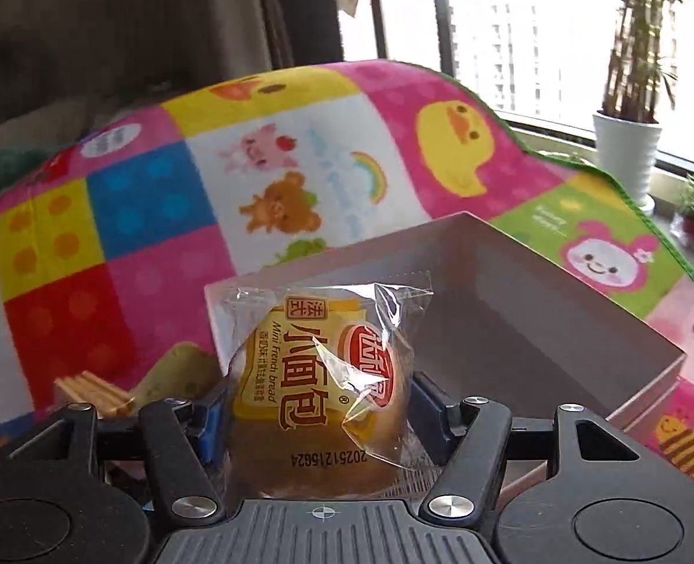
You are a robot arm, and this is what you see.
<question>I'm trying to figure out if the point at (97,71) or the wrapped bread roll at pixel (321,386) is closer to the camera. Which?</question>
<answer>Pretty sure it's the wrapped bread roll at pixel (321,386).</answer>
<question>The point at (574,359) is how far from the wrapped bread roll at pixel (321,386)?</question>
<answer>Estimated: 19.5 centimeters.</answer>
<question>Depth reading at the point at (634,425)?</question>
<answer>The point at (634,425) sits about 15.2 centimeters away.</answer>
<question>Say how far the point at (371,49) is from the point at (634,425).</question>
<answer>326.7 centimeters</answer>
